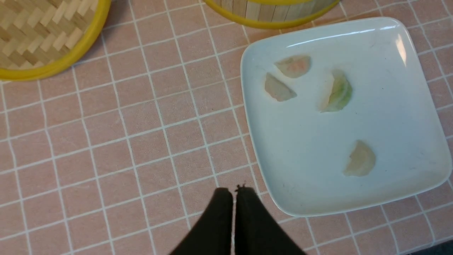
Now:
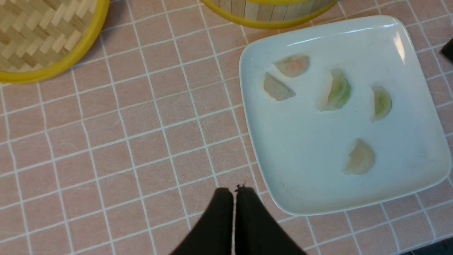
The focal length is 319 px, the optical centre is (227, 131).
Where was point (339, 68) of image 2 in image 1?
[341, 69]
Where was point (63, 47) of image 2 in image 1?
[64, 45]
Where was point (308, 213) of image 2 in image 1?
[308, 214]
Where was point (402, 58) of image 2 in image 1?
[404, 60]
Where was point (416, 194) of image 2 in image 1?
[416, 196]
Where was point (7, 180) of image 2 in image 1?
[6, 177]
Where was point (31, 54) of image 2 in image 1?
[32, 51]
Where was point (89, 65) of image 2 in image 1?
[90, 63]
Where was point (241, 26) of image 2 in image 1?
[242, 26]
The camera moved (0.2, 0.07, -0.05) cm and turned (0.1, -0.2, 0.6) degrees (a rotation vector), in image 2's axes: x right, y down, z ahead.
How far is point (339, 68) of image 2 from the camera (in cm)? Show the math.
Match in image 1: (341, 69)
Lens distortion: small
With the camera's turn undone = (341, 69) rotated by (-0.1, 0.2, -0.6) degrees = (342, 68)
Shift in x = 342 - 339 = 3 px, too small to triangulate
Depth ≈ 43.1 cm
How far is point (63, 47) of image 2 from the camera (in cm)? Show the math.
Match in image 1: (64, 45)
Lens distortion: small
With the camera's turn undone = (64, 45) rotated by (-0.1, 0.2, -0.6) degrees = (65, 47)
Shift in x = 65 - 63 = 2 px, too small to triangulate
Depth ≈ 41.6 cm
